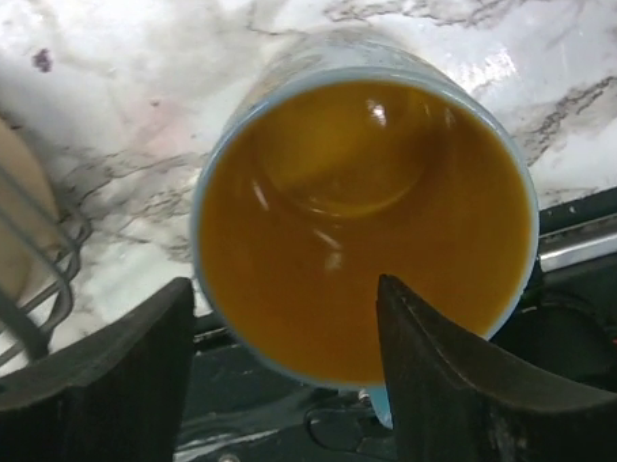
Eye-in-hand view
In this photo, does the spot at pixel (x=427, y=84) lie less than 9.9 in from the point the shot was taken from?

Yes

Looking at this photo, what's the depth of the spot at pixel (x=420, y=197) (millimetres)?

That's 217 mm.

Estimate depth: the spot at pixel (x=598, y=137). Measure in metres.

The depth is 0.232 m.

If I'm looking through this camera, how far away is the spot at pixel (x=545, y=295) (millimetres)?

Looks like 260 mm.

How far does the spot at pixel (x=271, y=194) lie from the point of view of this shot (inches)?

It's 8.8 in away.

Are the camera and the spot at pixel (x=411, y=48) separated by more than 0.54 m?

No

